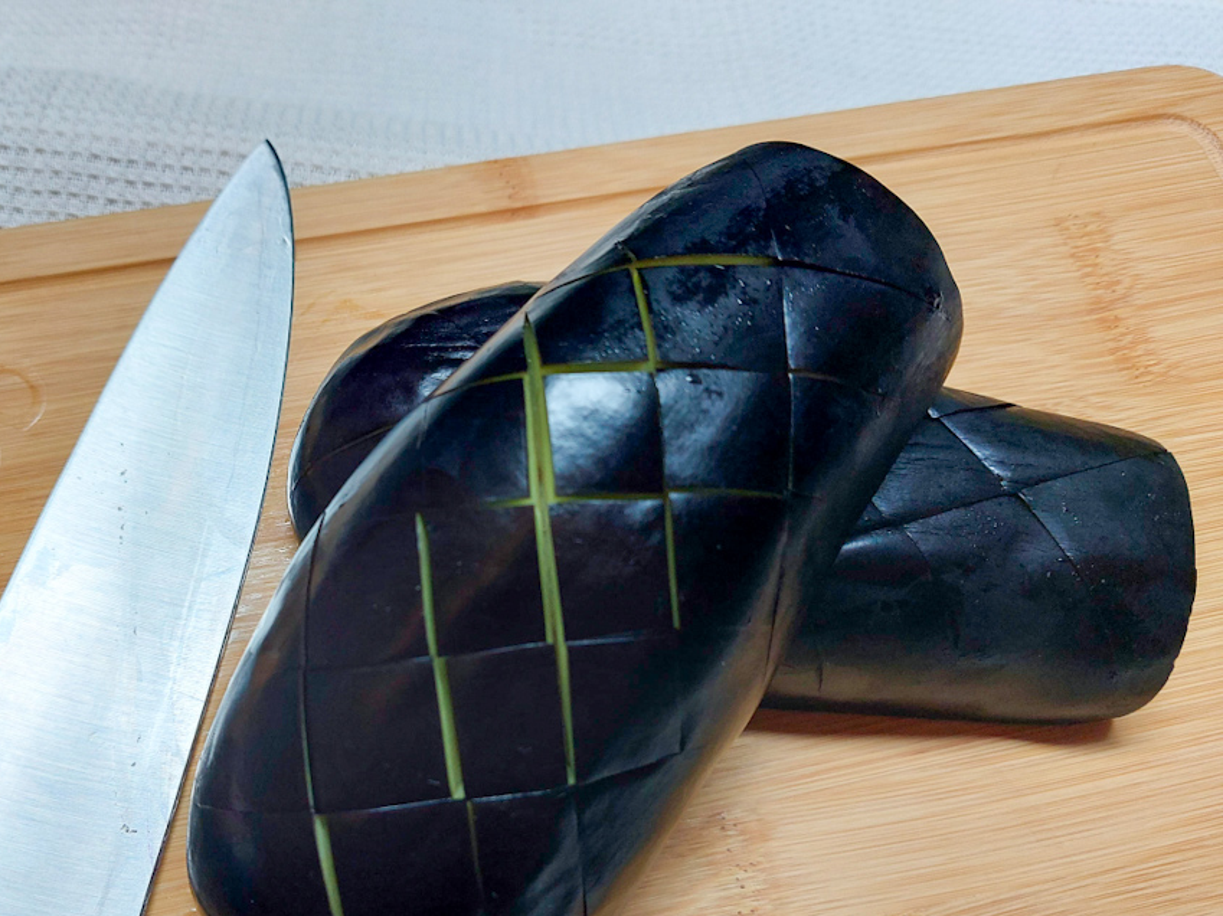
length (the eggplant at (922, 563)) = 17.5 cm
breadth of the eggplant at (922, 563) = 6.4 cm
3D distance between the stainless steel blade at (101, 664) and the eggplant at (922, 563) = 16.0 cm
